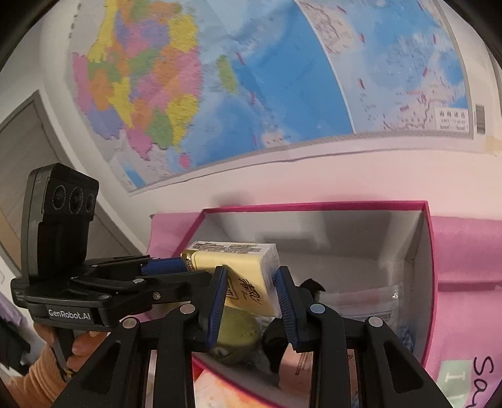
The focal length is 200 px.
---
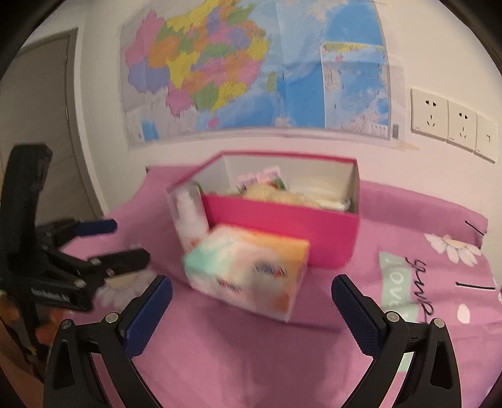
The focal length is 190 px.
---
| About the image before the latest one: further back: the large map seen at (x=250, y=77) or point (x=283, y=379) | The large map seen at (x=250, y=77). |
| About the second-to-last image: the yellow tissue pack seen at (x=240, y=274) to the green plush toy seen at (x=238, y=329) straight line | 8.1 cm. |
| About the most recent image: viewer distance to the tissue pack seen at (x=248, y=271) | 18.4 cm. |
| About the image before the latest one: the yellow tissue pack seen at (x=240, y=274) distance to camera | 11.6 cm. |
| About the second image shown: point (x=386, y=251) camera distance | 24.6 cm. |
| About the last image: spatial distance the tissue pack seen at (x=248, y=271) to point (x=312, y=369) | 11.9 cm. |
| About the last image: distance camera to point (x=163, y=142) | 56.1 cm. |
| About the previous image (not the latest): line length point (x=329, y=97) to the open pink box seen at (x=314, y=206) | 10.7 cm. |
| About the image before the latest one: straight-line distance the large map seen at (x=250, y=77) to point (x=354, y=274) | 24.6 cm. |
